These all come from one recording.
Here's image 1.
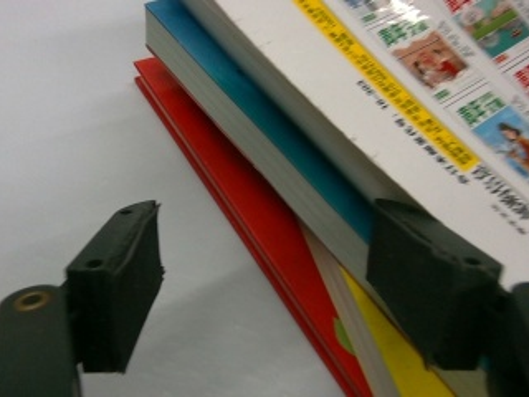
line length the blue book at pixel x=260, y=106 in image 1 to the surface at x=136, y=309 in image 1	8.3 cm.
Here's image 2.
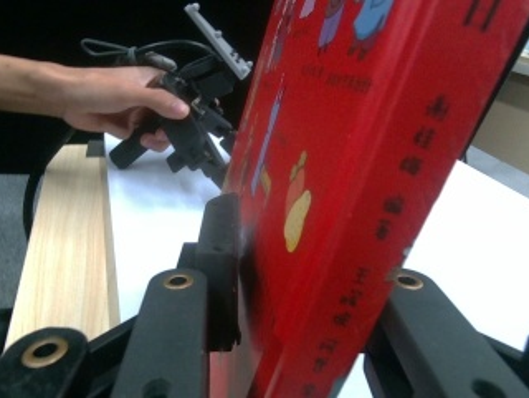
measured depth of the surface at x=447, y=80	4.5 cm.
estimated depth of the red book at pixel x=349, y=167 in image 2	5.0 cm.
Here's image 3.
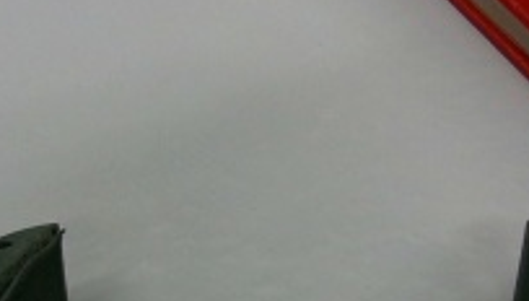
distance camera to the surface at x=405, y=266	10.7 cm.
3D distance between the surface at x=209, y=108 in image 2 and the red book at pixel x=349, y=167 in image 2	34.7 cm.
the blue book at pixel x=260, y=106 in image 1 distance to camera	12.9 cm.
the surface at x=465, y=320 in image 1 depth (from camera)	6.7 cm.
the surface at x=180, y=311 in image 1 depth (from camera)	13.0 cm.
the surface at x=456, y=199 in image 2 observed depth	44.4 cm.
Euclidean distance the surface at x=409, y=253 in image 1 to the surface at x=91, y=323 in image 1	6.5 cm.
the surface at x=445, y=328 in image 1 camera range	6.8 cm.
